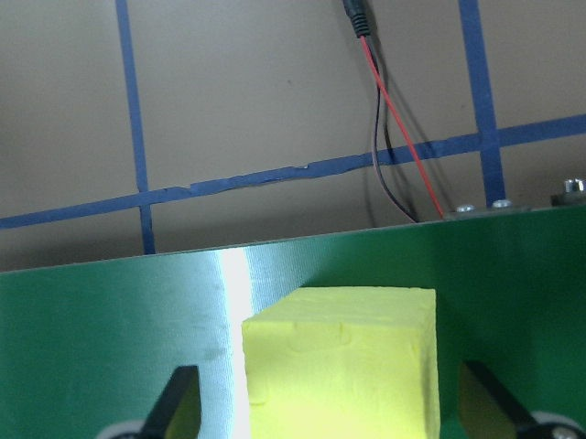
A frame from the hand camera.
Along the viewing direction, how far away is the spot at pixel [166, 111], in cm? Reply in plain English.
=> 30.6 cm.
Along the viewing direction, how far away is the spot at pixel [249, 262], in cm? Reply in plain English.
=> 21.2 cm.
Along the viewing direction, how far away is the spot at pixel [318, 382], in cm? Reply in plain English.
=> 13.6 cm.
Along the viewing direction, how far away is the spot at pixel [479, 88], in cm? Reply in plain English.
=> 23.4 cm.
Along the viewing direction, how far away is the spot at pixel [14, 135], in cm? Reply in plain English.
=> 36.1 cm.
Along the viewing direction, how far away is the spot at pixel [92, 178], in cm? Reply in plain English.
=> 33.2 cm.
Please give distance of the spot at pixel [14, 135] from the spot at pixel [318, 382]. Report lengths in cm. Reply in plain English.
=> ~35.8 cm
